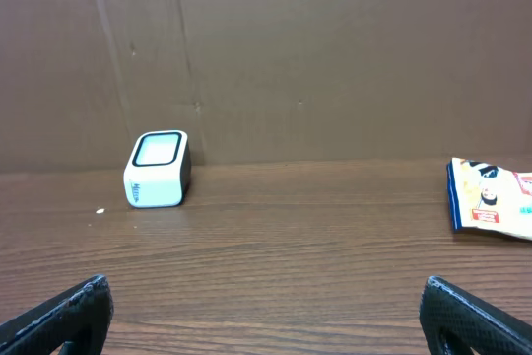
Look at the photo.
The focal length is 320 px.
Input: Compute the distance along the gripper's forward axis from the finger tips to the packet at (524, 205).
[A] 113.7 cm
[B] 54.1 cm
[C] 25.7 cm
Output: [C]
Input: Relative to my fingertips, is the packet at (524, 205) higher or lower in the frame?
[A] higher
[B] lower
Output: [A]
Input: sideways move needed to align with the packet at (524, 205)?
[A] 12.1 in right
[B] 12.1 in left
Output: [A]
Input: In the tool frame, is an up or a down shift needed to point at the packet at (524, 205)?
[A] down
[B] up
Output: [A]
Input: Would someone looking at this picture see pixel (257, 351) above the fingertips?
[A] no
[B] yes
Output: [A]
